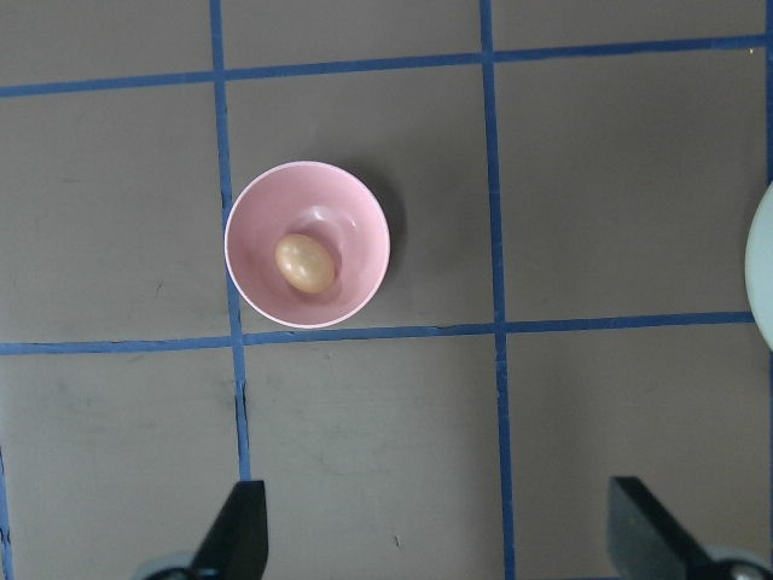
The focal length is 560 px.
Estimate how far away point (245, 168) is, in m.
0.51
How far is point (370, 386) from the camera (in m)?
0.51
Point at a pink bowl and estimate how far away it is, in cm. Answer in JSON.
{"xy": [309, 198], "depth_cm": 48.7}
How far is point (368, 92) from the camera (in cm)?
49.7
